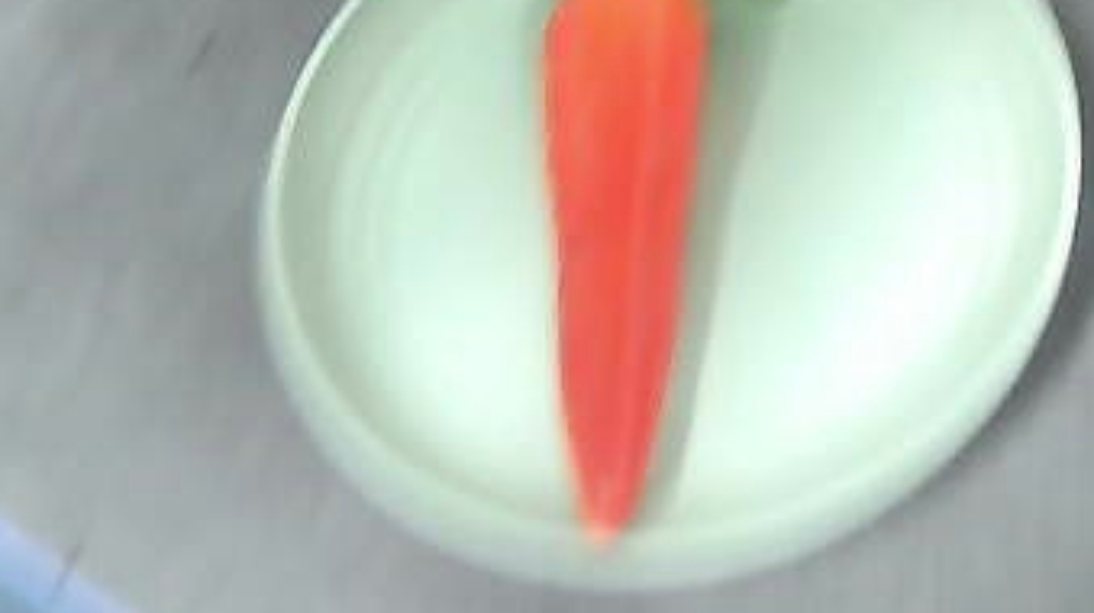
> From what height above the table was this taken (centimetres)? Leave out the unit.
34.5
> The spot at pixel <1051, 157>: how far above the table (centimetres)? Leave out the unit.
1.7
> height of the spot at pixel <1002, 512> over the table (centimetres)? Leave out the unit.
0.0
